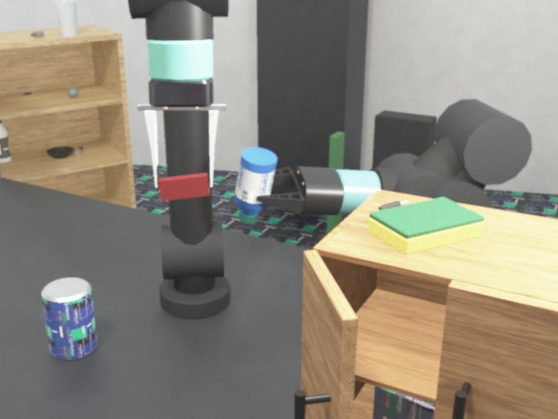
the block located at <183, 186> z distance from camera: 78.8 cm
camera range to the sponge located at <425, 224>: 73.6 cm
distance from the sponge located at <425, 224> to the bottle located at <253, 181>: 35.4 cm
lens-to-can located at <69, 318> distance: 101.5 cm
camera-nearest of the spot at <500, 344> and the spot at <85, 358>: the spot at <500, 344>
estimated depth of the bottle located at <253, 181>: 102.6 cm
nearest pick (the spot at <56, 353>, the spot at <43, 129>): the spot at <56, 353>
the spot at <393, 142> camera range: 202.5 cm
